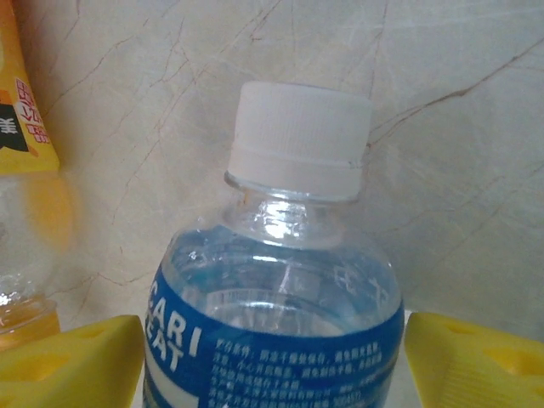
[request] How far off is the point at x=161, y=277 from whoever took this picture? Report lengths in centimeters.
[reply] 7.2 cm
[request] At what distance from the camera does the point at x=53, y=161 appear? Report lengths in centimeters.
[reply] 14.3 cm
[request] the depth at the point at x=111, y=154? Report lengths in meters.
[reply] 0.146 m
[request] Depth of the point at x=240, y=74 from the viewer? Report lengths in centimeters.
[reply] 11.4 cm
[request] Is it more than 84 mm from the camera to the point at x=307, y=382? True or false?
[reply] False
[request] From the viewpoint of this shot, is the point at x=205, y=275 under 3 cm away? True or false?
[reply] False
